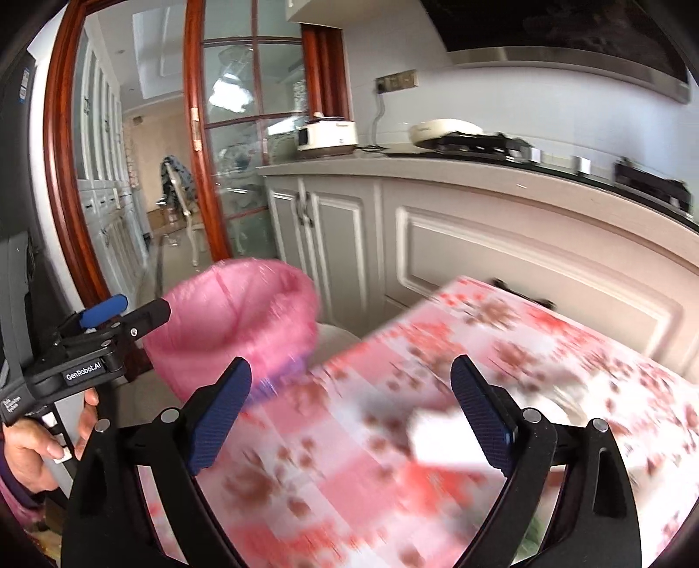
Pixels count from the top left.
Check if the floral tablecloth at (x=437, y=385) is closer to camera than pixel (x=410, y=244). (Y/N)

Y

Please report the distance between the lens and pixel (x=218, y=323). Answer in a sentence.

Pixel (x=218, y=323) sits 42.7cm from the camera.

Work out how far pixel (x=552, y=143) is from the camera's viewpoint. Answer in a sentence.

The distance between the lens and pixel (x=552, y=143) is 60.9cm.

